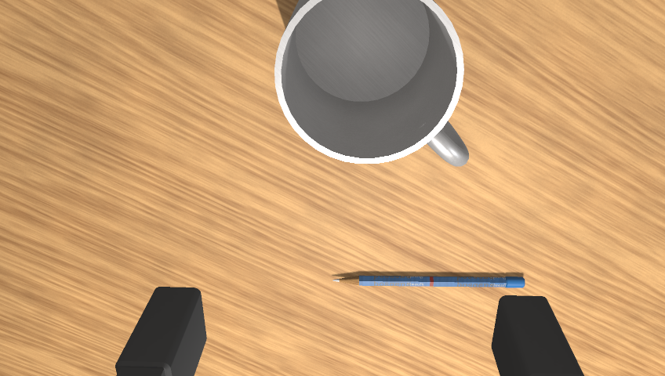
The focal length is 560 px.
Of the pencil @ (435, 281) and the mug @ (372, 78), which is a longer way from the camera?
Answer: The pencil, it's more distant.
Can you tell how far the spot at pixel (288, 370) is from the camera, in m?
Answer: 0.448 m or so.
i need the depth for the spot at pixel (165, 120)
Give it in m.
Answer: The spot at pixel (165, 120) sits about 0.354 m away.
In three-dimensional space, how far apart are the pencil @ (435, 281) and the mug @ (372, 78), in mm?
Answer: The distance is about 155 mm.
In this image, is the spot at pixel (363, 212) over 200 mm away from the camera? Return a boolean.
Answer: True
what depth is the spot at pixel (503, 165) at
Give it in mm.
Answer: I'd say 365 mm.
